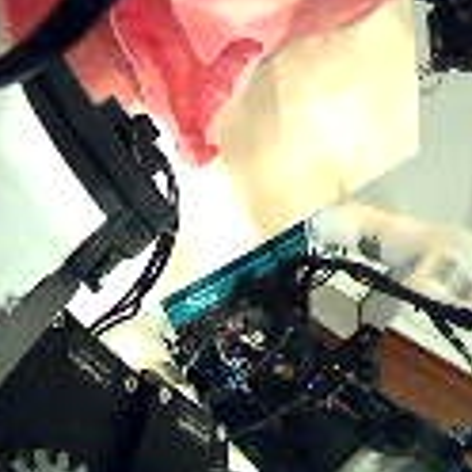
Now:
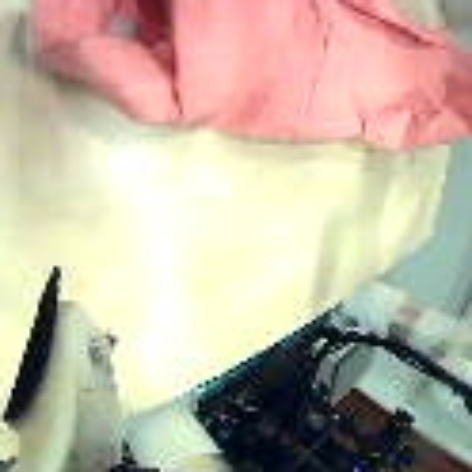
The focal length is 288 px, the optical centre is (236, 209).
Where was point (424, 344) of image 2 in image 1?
[393, 261]
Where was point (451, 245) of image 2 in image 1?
[459, 166]
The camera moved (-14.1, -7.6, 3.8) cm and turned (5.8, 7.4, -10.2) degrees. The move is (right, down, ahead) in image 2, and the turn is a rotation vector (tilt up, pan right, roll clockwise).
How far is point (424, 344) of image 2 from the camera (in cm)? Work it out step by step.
In image 1: (393, 261)
Lens distortion: too large to triangulate
Depth by eye: about 42.0 cm
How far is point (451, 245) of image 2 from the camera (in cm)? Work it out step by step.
In image 1: (459, 166)
Lens distortion: too large to triangulate
Depth by eye: about 105.6 cm
